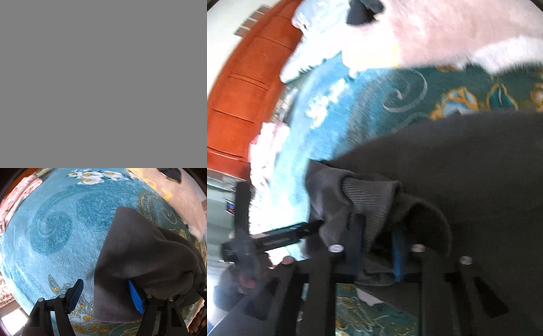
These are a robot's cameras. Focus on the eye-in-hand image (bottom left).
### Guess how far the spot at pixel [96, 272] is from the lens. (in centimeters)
11.1 centimeters.

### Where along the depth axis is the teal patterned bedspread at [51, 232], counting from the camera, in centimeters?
11.9 centimeters.

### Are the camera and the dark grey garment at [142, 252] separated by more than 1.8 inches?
Yes.

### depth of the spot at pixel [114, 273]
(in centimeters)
11.1 centimeters.

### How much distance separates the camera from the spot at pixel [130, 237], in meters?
0.114 meters.

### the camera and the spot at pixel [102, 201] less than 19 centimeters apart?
Yes.

